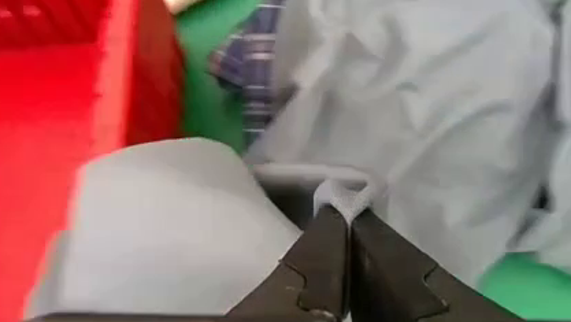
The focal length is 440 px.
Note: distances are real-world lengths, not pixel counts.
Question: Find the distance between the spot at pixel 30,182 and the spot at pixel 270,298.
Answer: 461 mm.

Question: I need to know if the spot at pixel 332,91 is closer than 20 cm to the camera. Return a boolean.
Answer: False

